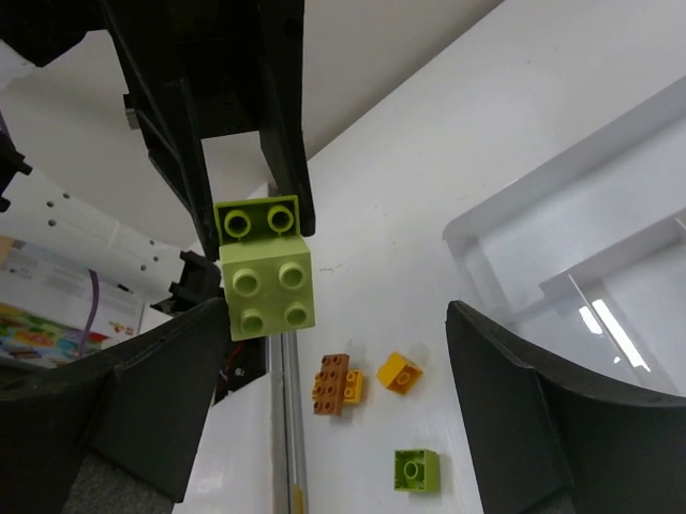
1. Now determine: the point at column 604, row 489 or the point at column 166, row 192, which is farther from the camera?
the point at column 166, row 192
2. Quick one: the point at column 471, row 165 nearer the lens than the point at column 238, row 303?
no
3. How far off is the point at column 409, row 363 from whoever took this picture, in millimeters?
400 millimetres
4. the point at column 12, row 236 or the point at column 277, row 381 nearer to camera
the point at column 12, row 236
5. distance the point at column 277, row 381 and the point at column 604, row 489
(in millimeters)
515 millimetres
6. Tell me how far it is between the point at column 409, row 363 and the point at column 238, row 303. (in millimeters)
285 millimetres
